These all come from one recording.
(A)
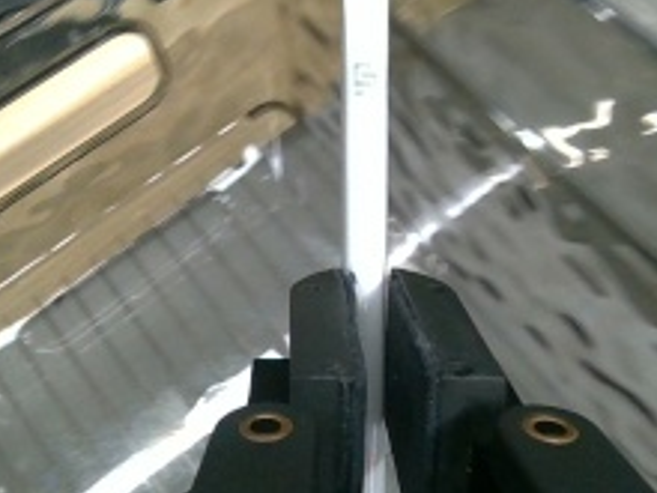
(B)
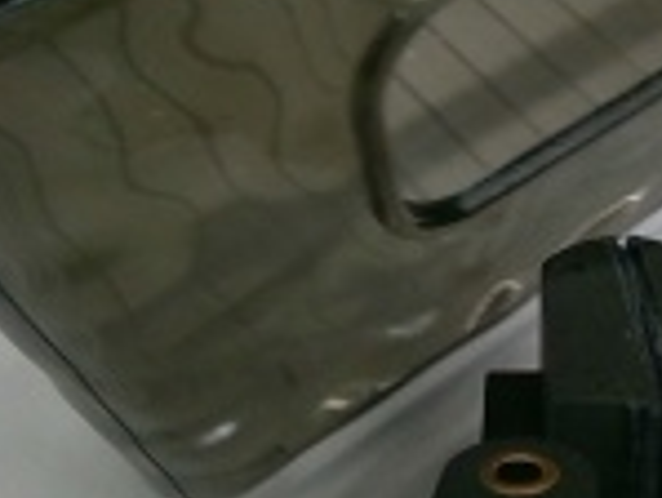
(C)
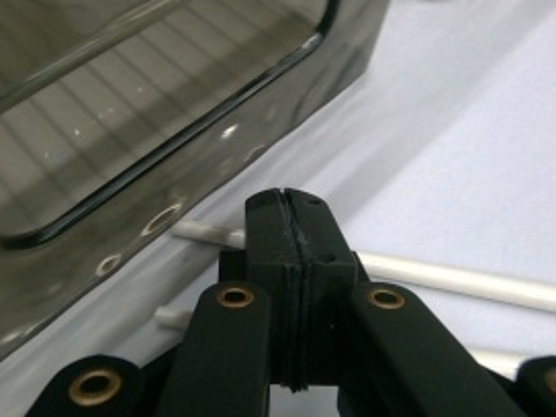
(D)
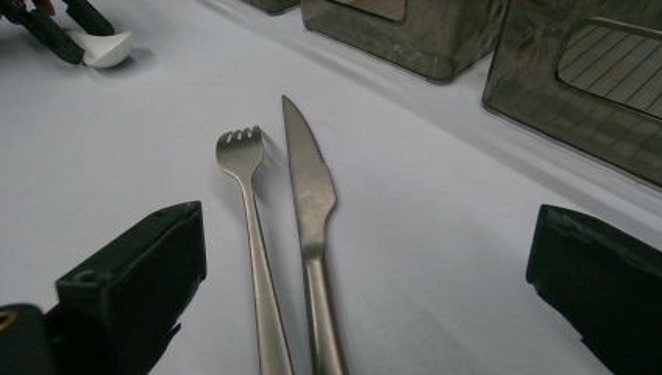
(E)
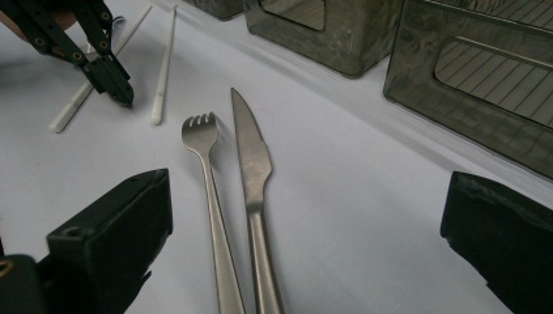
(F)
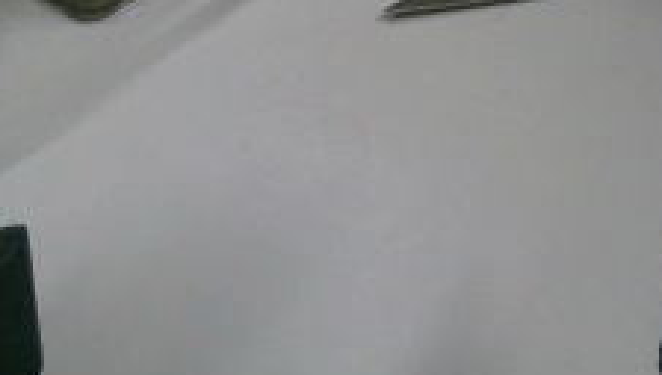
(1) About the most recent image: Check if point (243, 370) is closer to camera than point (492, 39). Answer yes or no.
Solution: Yes.
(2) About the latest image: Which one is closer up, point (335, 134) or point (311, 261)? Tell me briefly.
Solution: Point (311, 261) is in front.
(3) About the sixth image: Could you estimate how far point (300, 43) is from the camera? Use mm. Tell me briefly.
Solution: It's about 238 millimetres away.
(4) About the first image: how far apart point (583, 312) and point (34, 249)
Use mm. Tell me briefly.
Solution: ~159 millimetres
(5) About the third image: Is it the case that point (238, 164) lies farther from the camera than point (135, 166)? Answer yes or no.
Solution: Yes.
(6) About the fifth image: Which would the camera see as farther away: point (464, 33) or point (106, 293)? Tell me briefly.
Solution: It's point (464, 33).
